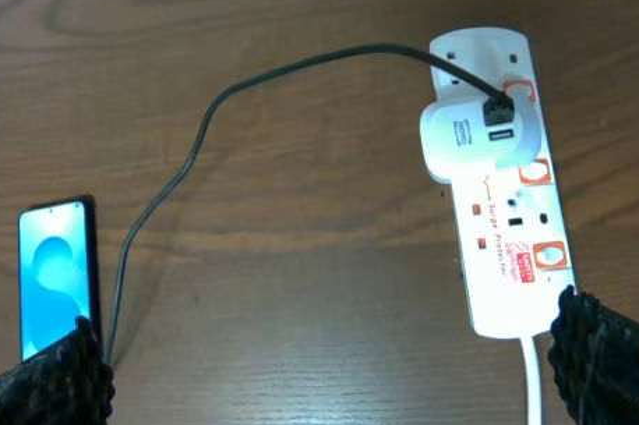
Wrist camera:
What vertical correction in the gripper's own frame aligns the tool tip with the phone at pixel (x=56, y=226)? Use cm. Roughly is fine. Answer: 12 down
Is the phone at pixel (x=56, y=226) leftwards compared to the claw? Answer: yes
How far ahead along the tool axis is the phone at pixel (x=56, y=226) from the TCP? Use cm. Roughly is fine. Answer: 27
